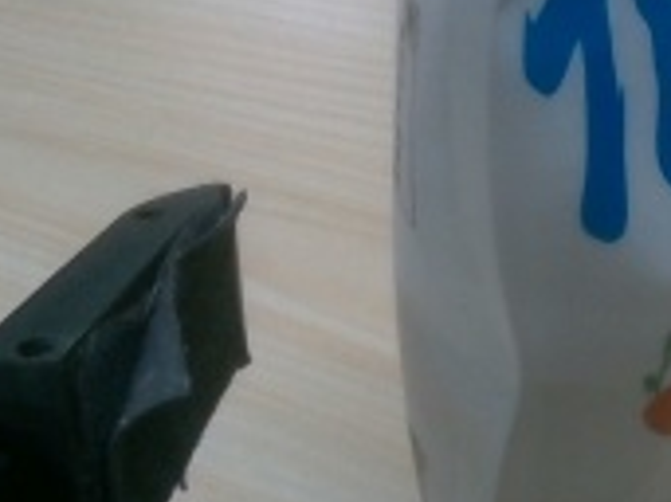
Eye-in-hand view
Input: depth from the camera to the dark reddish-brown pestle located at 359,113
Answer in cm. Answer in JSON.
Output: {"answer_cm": null}
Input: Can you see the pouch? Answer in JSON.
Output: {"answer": true}
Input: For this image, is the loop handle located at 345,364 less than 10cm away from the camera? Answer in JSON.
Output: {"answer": null}
